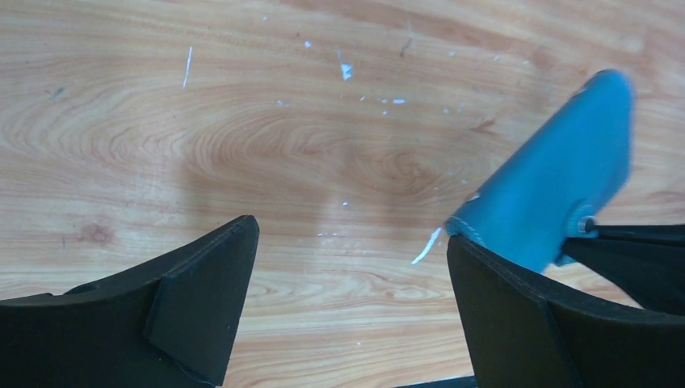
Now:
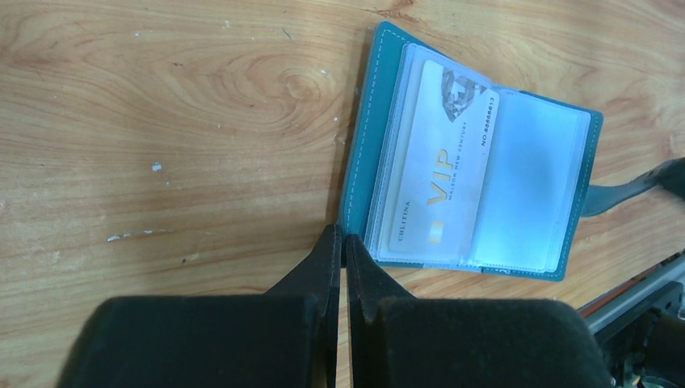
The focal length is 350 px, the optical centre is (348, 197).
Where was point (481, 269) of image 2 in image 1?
hidden
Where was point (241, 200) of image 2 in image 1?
[379, 225]
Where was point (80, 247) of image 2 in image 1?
[307, 236]
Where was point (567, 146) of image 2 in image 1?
hidden
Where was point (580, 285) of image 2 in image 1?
hidden
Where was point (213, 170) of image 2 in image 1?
[369, 208]
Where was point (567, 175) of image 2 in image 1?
hidden
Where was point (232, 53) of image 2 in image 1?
[389, 151]
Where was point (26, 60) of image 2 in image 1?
[308, 151]
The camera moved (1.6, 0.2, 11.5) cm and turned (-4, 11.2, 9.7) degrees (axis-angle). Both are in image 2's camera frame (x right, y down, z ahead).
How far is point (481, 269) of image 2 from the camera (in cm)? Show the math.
In image 1: hidden, so can't triangulate
Estimated depth ≈ 19.7 cm
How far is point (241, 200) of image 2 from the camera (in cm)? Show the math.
In image 1: (379, 225)
Lens distortion: small
With the camera's turn undone = (379, 225) rotated by (4, -11.2, -9.7) degrees = (313, 201)
Disparity in x = 313 - 241 = 72 px
Pixels from centre = 313 - 348 = -35 px
Depth = (focal length × move right - pixels from centre × move ahead) / disparity = (350 × 1.6 - (-35) × 11.5) / 72 = (560 - (-402.5)) / 72 = 962.5 / 72 = 13.4 cm
